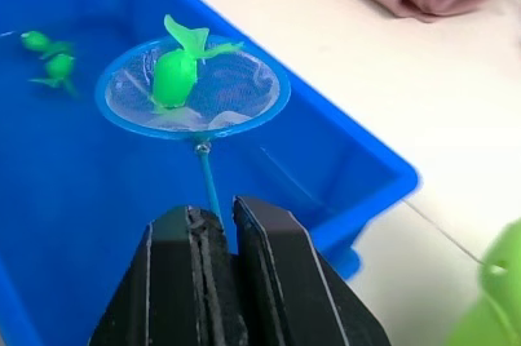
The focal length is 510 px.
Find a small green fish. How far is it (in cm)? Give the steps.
Pixel: (60, 67)
Edge pixels: (53, 87), (65, 53)
Size in the image = √((65 - 53)² + (87 - 53)²) = 36 px
Physical size ≈ 2.7 cm
Distance = focal length · physical size / size in the image = 510 · 2.7 / 36 = 38.2 cm
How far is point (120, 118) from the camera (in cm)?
18.9
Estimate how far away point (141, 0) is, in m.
0.388
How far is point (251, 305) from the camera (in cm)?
6.8
